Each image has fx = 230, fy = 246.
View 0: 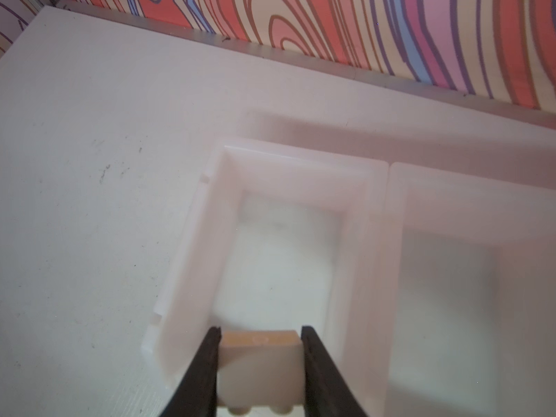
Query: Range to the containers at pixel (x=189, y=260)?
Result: 148 mm
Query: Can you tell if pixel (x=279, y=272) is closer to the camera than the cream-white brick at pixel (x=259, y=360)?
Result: no
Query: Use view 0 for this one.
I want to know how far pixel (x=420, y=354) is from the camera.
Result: 188 mm
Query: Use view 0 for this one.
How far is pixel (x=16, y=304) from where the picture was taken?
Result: 221 mm
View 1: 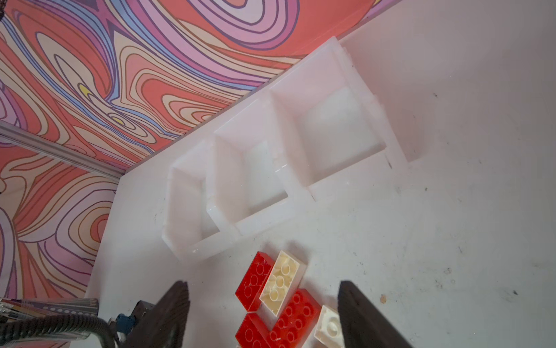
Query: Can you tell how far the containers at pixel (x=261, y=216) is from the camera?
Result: 313 mm
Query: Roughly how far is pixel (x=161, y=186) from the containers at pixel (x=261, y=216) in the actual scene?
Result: 403 mm
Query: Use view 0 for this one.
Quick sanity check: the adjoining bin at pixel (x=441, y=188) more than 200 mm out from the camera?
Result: no
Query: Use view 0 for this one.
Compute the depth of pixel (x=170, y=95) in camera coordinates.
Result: 288 mm
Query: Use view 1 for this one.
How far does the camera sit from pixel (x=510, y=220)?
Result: 217 mm
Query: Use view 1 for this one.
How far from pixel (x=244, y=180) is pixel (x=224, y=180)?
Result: 58 mm
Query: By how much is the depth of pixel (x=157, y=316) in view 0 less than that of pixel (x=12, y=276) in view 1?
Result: 414 mm
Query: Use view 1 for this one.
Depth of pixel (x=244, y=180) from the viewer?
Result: 405 mm
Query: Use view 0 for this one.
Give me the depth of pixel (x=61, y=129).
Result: 286 mm
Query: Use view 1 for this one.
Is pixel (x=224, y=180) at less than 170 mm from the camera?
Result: no
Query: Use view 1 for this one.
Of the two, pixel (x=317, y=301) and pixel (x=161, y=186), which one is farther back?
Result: pixel (x=161, y=186)
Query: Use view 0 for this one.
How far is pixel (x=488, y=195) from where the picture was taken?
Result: 146 mm
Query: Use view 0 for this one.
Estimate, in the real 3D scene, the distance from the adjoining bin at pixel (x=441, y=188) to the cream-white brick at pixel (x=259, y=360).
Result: 139 mm
